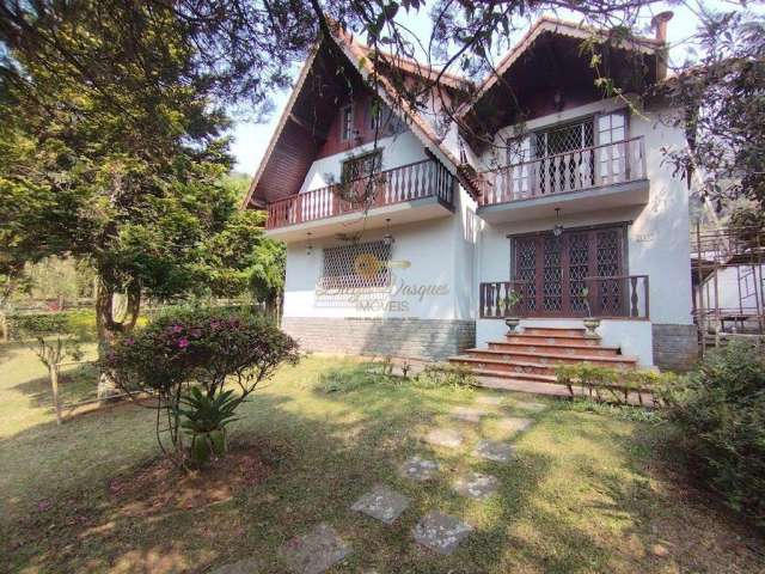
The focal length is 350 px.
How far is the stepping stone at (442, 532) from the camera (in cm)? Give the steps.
Edge pixels: (419, 520), (462, 541)
Real size ≈ 30.9 cm
Apparent size = sqrt((462 - 419)^2 + (541 - 520)^2) = 48 px
Depth = focal length * real size / apparent size = 350 * 30.9 / 48 = 225.3 cm
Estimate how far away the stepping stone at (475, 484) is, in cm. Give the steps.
Edge pixels: (454, 481), (495, 489)
Real size ≈ 33.5 cm
Apparent size = sqrt((495 - 454)^2 + (489 - 481)^2) = 42 px
Depth = focal length * real size / apparent size = 350 * 33.5 / 42 = 279.2 cm
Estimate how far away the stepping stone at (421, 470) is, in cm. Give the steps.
Edge pixels: (402, 464), (437, 473)
Real size ≈ 32.3 cm
Apparent size = sqrt((437 - 402)^2 + (473 - 464)^2) = 36 px
Depth = focal length * real size / apparent size = 350 * 32.3 / 36 = 314.0 cm
